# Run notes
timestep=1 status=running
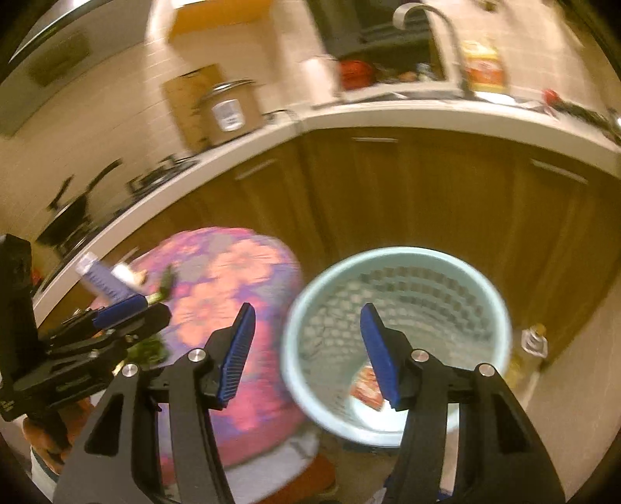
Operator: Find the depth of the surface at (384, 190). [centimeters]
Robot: 70.3 centimeters
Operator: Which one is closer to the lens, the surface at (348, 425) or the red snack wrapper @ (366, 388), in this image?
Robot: The surface at (348, 425)
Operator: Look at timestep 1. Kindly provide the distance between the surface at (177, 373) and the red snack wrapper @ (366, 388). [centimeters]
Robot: 43.4 centimeters
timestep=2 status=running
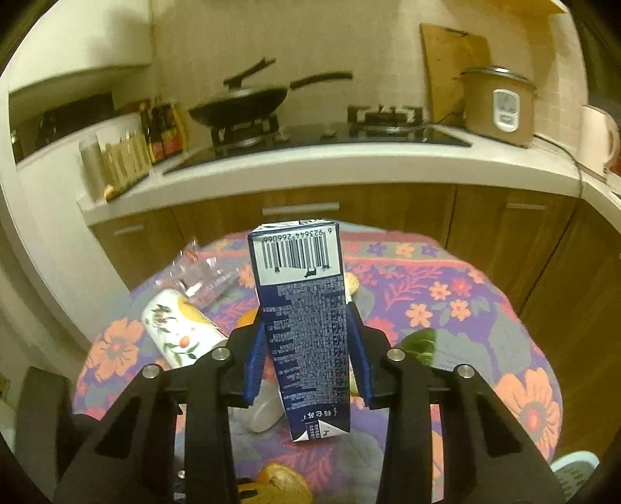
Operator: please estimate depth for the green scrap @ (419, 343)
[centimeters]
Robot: 17.7 centimeters
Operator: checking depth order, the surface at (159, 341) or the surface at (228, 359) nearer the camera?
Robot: The surface at (228, 359)
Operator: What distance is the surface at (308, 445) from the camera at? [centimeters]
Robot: 14.1 centimeters
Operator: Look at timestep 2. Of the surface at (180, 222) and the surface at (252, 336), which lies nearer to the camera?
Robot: The surface at (252, 336)
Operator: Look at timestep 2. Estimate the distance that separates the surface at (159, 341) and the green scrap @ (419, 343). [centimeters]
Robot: 22.9 centimeters
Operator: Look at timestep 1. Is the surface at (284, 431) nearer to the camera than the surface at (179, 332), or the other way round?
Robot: The surface at (284, 431)
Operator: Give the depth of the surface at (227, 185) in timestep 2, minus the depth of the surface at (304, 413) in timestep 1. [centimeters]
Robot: 20.4 centimeters
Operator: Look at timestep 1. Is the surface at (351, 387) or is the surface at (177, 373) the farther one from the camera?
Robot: The surface at (351, 387)
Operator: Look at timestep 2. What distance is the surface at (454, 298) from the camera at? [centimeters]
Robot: 23.1 centimeters
